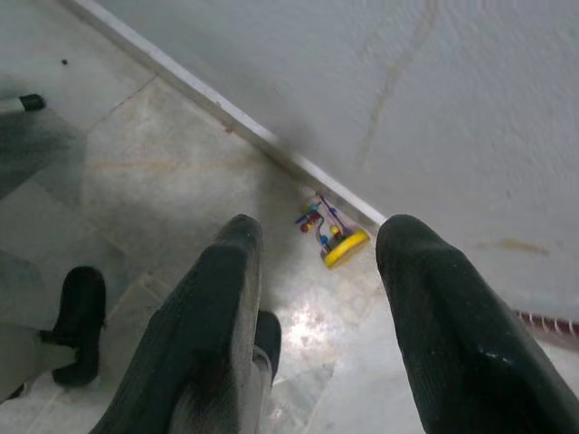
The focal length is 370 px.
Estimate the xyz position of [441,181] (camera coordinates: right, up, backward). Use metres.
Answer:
(0.143, 0.030, -0.348)

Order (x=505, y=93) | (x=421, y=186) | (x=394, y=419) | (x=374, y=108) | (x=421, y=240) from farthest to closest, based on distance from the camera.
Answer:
1. (x=394, y=419)
2. (x=421, y=186)
3. (x=374, y=108)
4. (x=505, y=93)
5. (x=421, y=240)

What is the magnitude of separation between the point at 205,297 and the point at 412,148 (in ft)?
1.00

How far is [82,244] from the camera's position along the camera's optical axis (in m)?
0.65

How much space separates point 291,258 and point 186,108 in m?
0.34

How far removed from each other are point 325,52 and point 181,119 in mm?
455

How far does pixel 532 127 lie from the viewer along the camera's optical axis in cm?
22.1

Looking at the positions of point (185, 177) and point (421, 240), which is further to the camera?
point (185, 177)

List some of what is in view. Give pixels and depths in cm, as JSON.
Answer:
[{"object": "small yellow-based toy", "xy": [328, 232], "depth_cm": 64.6}]

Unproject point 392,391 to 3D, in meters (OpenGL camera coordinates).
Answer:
(0.173, -0.305, -0.621)

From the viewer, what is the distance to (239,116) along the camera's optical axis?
0.59 m

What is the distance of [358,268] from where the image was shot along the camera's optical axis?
0.65 meters

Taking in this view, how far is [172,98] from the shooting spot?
2.251ft

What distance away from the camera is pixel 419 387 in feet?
0.24

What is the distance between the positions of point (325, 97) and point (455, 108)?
0.453 ft

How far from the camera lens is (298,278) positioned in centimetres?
64.4

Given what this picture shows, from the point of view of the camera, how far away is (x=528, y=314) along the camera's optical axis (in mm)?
462

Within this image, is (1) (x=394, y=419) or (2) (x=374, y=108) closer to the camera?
(2) (x=374, y=108)
